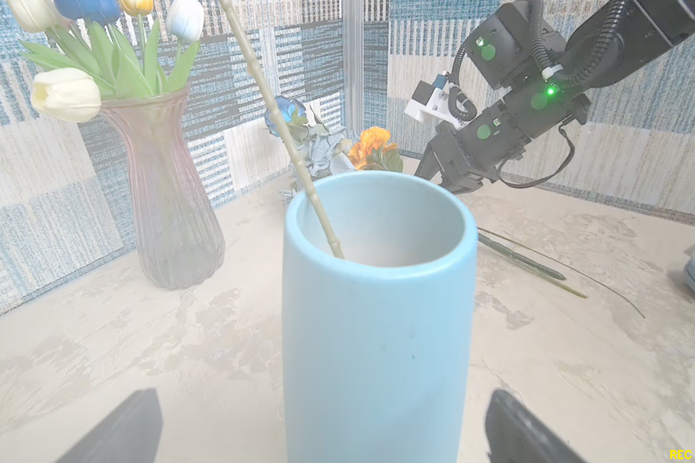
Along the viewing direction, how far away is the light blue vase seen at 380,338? 11.0cm
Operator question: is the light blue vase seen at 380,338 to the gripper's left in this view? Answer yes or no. no
